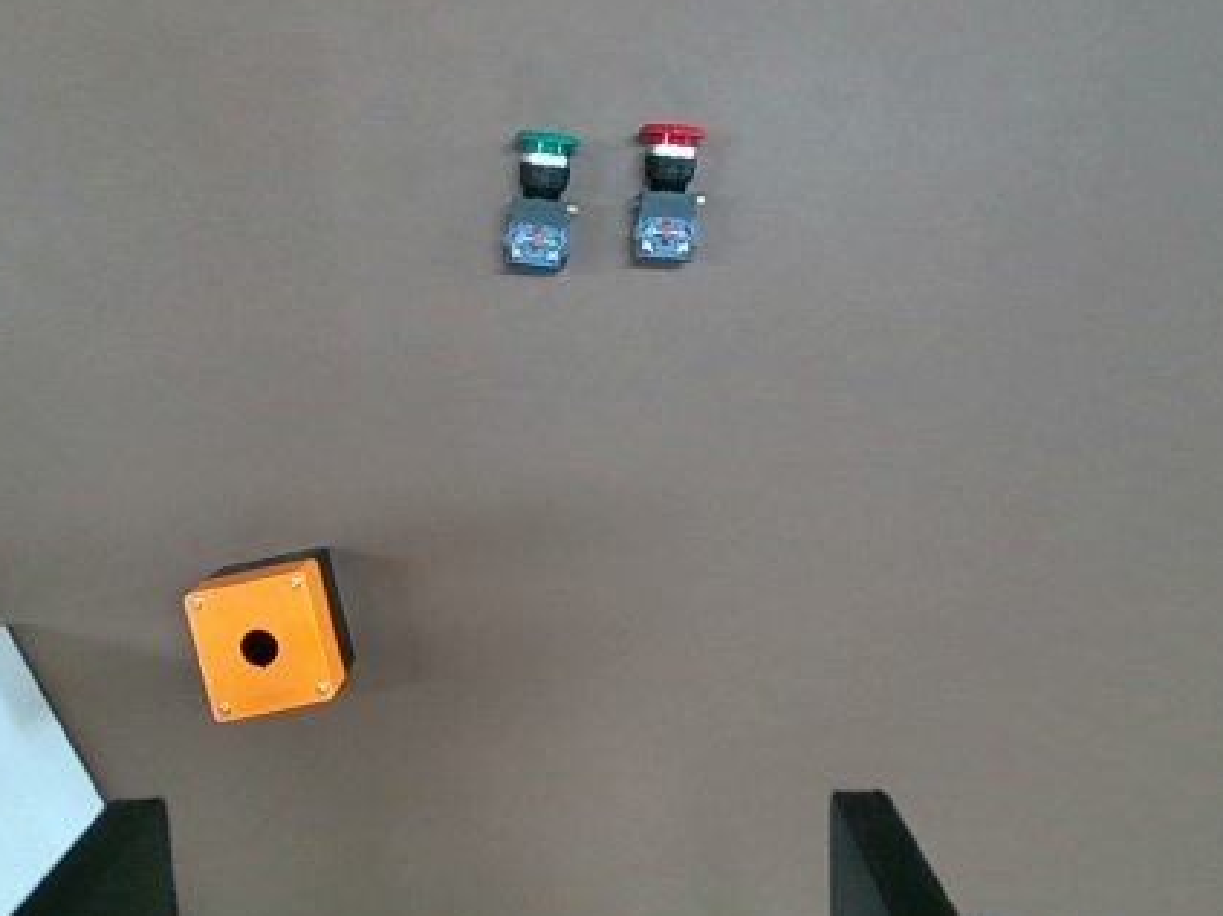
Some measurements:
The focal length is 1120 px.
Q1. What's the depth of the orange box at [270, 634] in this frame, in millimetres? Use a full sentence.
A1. The distance from the camera to the orange box at [270, 634] is 651 mm.

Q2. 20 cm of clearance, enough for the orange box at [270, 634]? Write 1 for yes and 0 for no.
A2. 1

